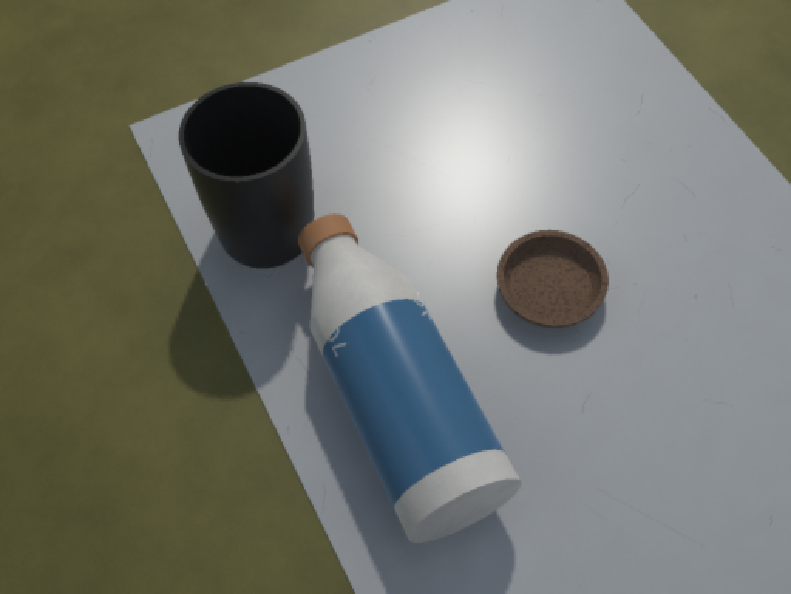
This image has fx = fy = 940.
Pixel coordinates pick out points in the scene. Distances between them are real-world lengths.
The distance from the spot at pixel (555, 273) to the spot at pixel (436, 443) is 15.0 centimetres.
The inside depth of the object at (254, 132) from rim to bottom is 8.4 centimetres.
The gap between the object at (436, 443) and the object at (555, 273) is 4.7 centimetres.
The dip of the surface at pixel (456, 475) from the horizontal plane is 3°.
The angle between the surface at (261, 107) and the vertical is 1°.
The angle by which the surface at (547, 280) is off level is 0°.
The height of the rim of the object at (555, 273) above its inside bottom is 1.0 centimetres.
